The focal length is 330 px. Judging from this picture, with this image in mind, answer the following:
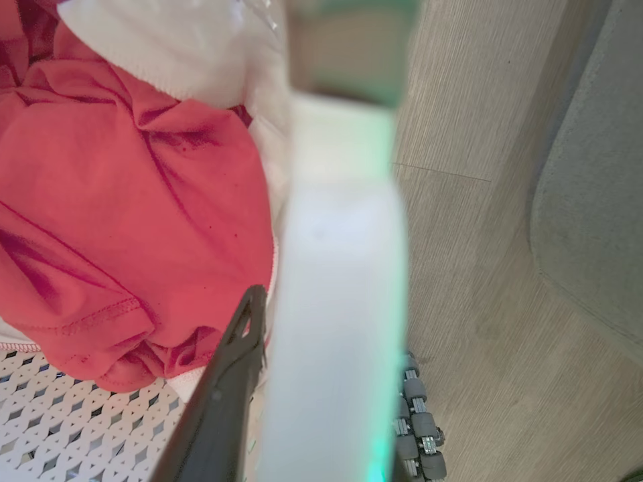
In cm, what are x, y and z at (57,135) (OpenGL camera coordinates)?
(-12.0, 4.8, -13.6)

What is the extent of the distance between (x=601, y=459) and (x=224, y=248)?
0.626 meters

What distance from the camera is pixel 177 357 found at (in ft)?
0.582

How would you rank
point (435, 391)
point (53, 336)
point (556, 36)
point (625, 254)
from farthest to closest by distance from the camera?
point (435, 391)
point (556, 36)
point (625, 254)
point (53, 336)

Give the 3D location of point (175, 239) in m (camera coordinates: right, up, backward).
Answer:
(-0.069, 0.001, -0.150)

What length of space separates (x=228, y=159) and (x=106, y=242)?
7.2 centimetres

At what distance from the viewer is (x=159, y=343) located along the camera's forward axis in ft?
0.551

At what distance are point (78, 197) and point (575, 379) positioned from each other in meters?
0.574

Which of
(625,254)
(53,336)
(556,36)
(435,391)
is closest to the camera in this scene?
(53,336)

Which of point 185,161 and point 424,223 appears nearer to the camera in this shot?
point 185,161

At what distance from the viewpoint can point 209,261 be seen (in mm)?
154

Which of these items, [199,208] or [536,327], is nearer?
[199,208]

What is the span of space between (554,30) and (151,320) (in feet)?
1.503

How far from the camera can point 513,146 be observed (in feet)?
1.281

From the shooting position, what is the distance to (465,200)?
409mm

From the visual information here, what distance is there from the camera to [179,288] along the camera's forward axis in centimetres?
15.9

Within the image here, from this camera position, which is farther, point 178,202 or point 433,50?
point 433,50

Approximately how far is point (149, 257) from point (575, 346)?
1.686 feet

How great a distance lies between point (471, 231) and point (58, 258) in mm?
406

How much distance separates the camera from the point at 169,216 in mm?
147

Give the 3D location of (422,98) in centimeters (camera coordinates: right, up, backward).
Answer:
(11.0, 15.8, -38.1)

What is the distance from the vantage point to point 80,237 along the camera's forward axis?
147 millimetres

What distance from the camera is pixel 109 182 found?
0.142 meters
